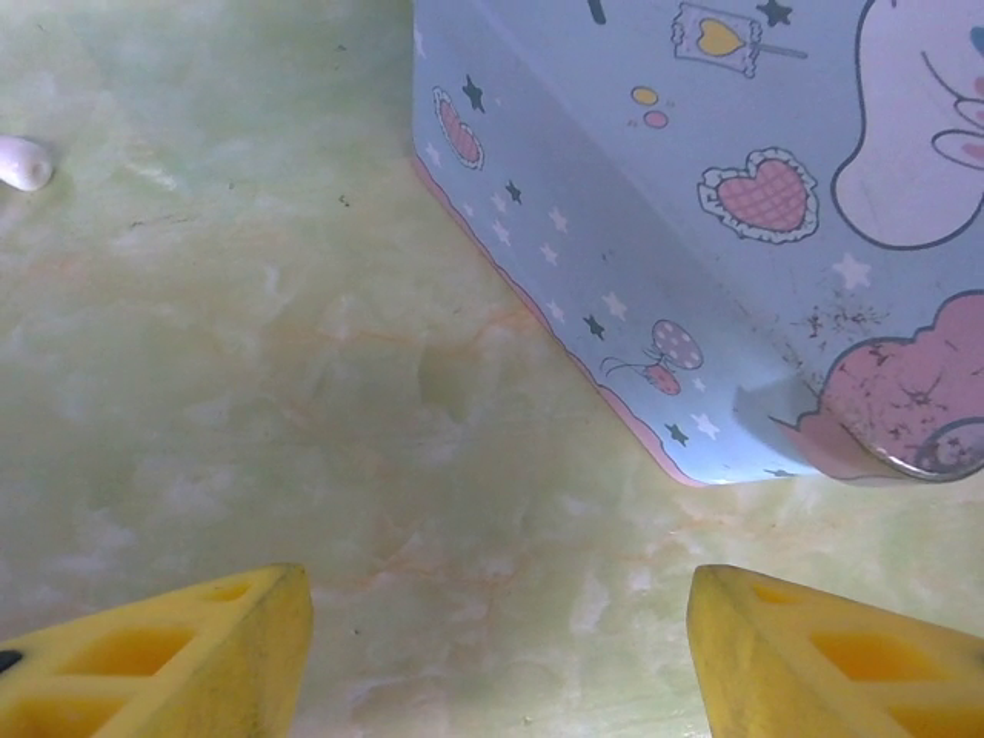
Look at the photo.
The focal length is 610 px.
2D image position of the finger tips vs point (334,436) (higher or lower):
Lower.
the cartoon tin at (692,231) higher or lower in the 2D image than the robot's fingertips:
Higher.
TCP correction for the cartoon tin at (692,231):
2.8 centimetres to the right; 4.7 centimetres up.
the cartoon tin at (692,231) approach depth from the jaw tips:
1.8 centimetres.
